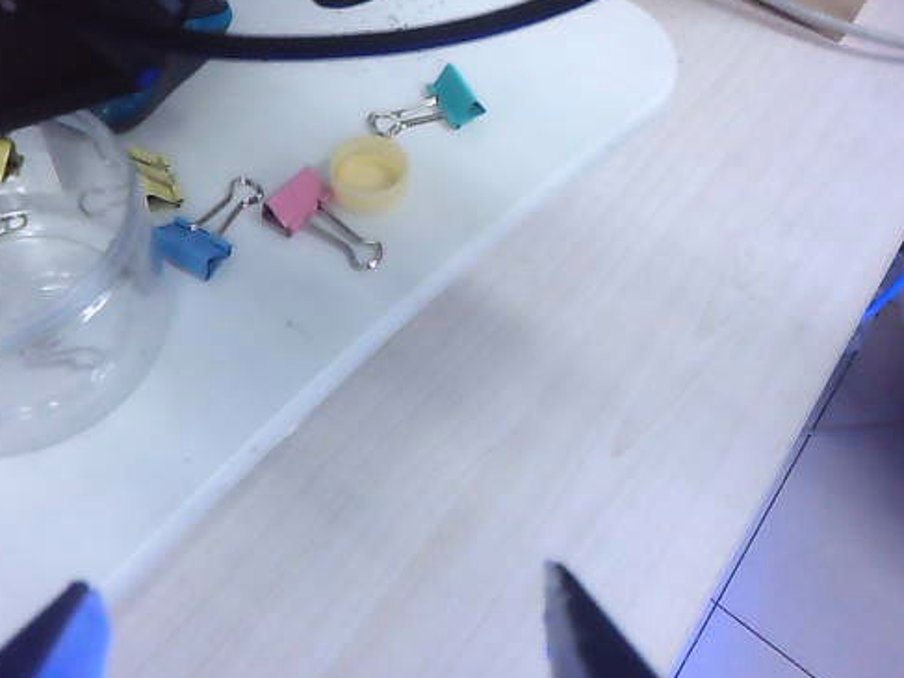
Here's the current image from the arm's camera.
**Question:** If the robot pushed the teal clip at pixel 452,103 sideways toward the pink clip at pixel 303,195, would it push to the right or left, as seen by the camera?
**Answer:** left

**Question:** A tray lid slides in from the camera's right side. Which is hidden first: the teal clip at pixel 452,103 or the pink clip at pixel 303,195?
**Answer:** the teal clip

